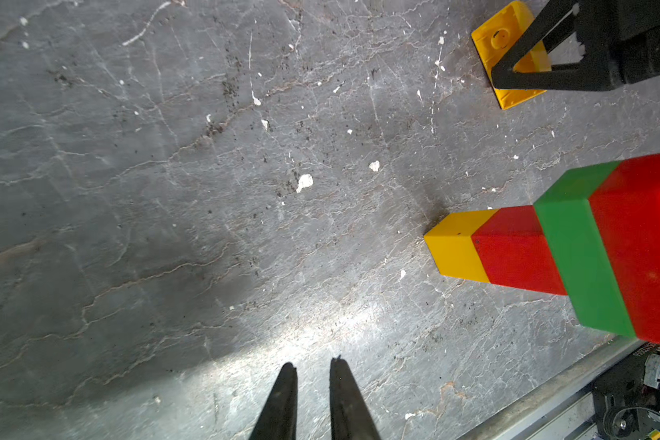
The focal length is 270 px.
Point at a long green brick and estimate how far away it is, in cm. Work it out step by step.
Pixel: (562, 207)
Opposite edges: (575, 168), (589, 326)
Size in the image = sqrt((589 - 575)^2 + (326 - 168)^2) = 159 px
Physical size: about 6.9 cm
Distance = focal length * physical size / size in the image = 270 * 6.9 / 159 = 11.7 cm
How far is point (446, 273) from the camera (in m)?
0.191
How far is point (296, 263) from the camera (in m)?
0.159
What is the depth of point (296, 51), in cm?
16.3
